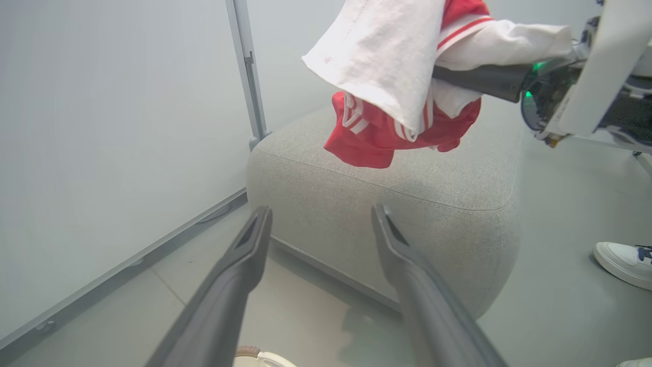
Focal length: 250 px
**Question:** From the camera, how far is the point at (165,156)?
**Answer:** 631mm

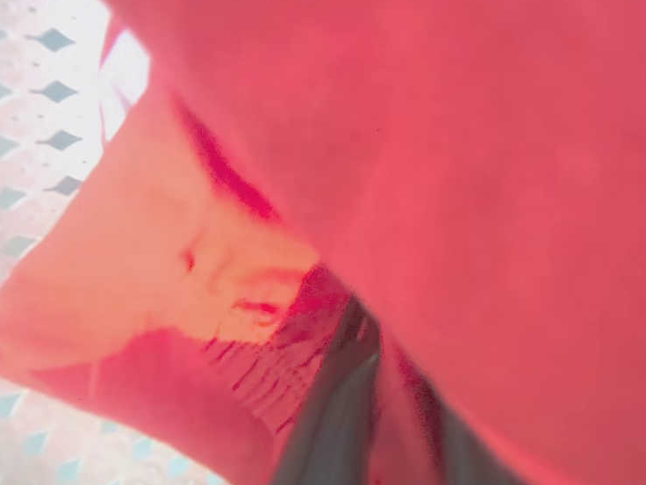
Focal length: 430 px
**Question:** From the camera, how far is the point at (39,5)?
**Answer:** 101mm

